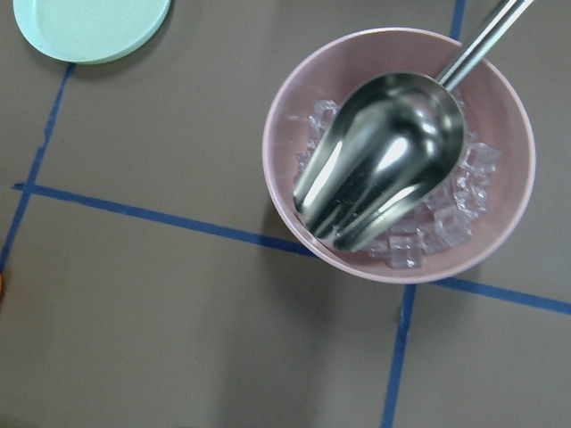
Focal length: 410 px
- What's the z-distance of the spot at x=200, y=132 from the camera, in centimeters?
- 43.5 cm
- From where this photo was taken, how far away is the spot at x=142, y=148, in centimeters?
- 43.7 cm
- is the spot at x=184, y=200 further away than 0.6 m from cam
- no
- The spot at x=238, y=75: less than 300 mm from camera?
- no
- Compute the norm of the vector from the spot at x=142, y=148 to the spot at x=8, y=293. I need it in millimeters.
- 200 mm
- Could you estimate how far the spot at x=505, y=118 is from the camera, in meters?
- 0.333 m
